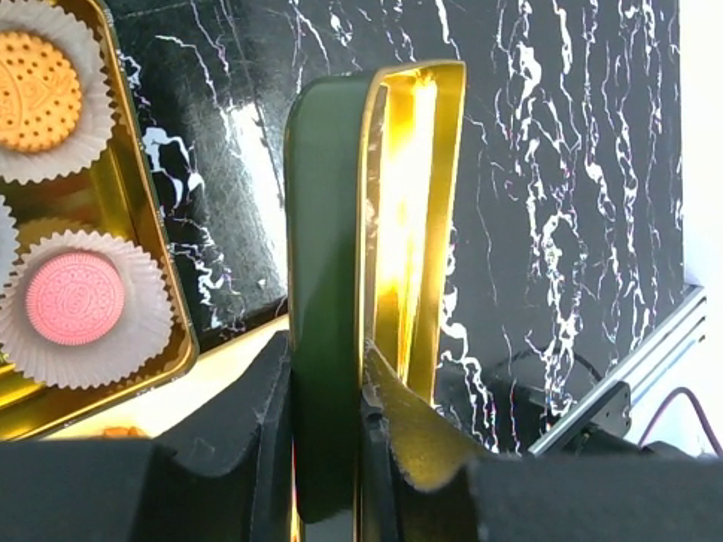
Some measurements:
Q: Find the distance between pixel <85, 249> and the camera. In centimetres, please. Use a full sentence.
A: From where the picture was taken, pixel <85, 249> is about 26.8 cm away.
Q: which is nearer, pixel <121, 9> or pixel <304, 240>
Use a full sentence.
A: Between pixel <121, 9> and pixel <304, 240>, the one closer to the camera is pixel <304, 240>.
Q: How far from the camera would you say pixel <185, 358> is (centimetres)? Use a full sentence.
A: The z-distance from the camera to pixel <185, 358> is 27.4 cm.
